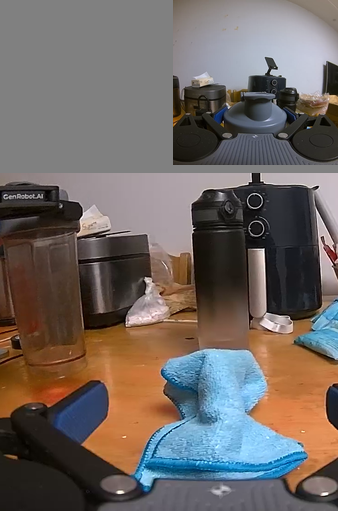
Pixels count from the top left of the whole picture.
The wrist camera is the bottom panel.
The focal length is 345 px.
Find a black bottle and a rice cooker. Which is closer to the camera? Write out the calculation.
Black bottle: at (220, 267), depth ≈ 45.0 cm
Rice cooker: at (114, 272), depth ≈ 73.5 cm
Compare the depths: 45.0 < 73.5
Closer to the camera: black bottle
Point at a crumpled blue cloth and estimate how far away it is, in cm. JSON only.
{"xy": [220, 434], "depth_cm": 21.6}
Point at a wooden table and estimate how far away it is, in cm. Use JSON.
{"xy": [312, 378], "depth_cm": 40.8}
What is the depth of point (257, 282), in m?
0.644
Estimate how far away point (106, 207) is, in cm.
119.7
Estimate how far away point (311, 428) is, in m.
0.294
